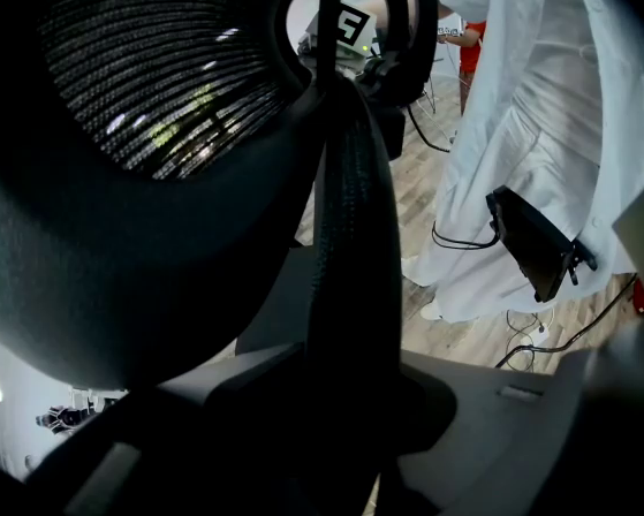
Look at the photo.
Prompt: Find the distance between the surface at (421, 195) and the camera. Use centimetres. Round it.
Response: Around 124 centimetres.

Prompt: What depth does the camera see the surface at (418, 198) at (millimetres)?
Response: 1230 millimetres, roughly.

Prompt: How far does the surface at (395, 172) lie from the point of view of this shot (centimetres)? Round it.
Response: The camera is 142 centimetres from the surface at (395, 172).

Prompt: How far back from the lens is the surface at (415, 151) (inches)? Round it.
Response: It's 58 inches away.

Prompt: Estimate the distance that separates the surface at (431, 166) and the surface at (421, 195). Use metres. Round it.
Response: That's roughly 0.41 metres.

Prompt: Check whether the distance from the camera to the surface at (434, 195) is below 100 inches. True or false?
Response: true

